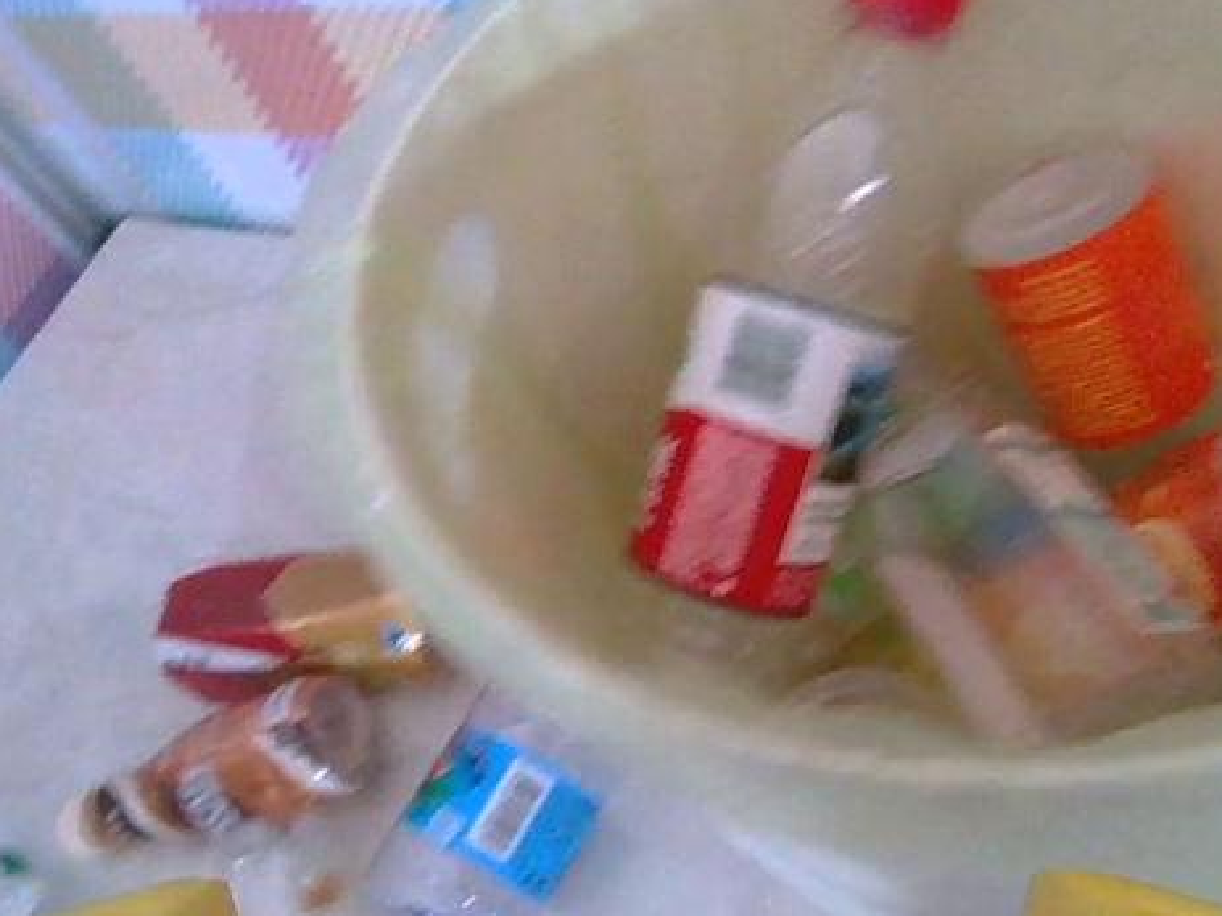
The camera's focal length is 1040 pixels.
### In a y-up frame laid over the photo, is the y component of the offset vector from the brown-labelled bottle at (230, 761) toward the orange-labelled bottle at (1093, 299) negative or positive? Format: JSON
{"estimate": "positive"}

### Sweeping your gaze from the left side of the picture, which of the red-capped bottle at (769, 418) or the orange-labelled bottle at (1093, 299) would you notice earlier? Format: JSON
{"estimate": "the red-capped bottle"}

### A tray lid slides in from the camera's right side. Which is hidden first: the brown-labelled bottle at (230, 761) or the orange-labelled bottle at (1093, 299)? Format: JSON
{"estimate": "the orange-labelled bottle"}

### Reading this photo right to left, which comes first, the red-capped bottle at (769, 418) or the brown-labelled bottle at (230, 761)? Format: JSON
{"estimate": "the red-capped bottle"}

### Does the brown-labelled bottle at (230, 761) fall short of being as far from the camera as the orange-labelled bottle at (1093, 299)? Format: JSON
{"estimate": "no"}

